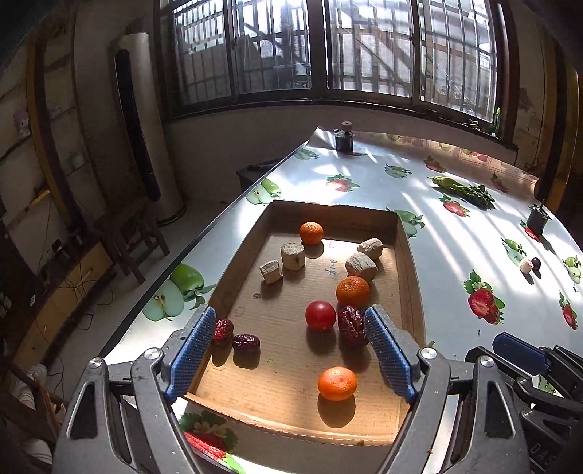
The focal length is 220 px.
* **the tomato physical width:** 30 mm
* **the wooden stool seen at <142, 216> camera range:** 1410 mm
